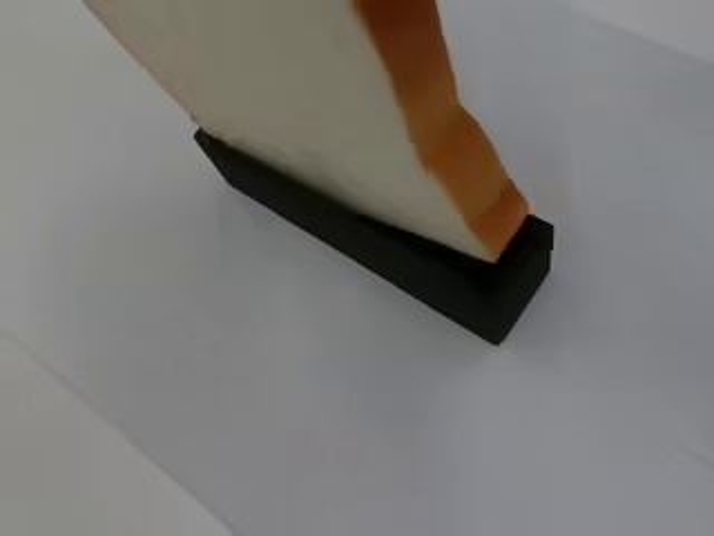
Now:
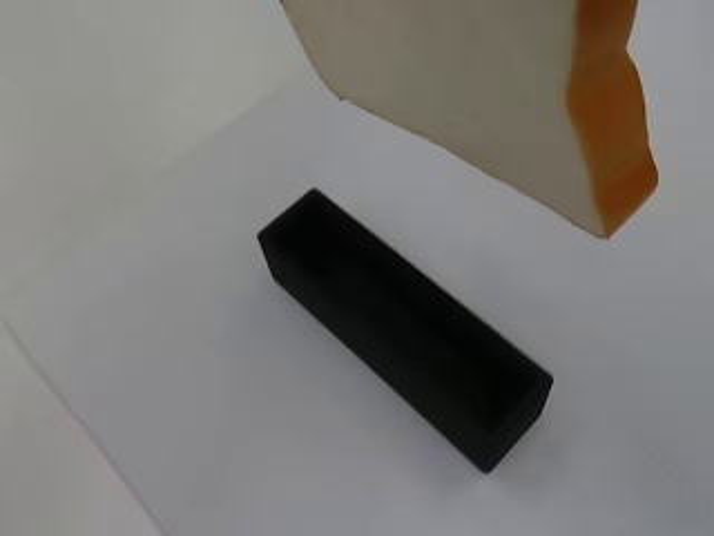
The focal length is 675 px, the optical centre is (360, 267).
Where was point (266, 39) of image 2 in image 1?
out of view
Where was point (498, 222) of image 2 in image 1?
[471, 78]
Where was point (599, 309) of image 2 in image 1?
[597, 155]
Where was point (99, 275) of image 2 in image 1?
[42, 220]
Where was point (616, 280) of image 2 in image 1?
[613, 118]
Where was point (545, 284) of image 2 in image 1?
[533, 139]
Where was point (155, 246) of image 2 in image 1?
[96, 177]
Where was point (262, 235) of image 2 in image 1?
[203, 140]
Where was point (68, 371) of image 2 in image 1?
[29, 328]
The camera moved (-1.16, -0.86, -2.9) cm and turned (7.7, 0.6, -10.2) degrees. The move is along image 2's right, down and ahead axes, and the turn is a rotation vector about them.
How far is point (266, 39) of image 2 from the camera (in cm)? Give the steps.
In image 1: out of view, so can't triangulate
Depth ≈ 38.4 cm
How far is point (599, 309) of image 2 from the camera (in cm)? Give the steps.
In image 1: (597, 155)
Lens distortion: small
With the camera's turn undone = (597, 155) rotated by (-7.7, -0.6, 10.2) degrees = (595, 289)
Disparity in y = 289 - 309 = -20 px
Pixels from centre = 289 - 267 = 22 px
Depth = (focal length * move down - pixels from centre * move ahead) / disparity = (675 * (-0.86) - 22 * (-2.9)) / (-20) = (-580.5 - (-63.8)) / (-20) = -516.7 / (-20) = 25.8 cm
